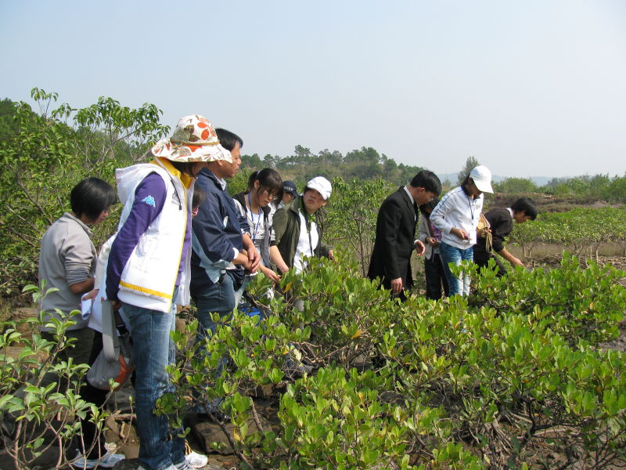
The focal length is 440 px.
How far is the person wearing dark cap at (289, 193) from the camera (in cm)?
399.3
